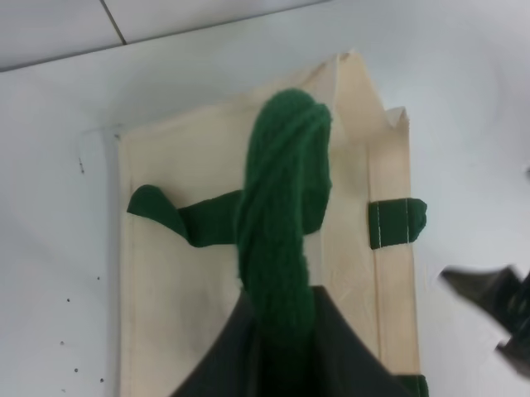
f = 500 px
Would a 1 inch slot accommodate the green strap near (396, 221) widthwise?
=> No
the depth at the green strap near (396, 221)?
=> Around 0.434 metres
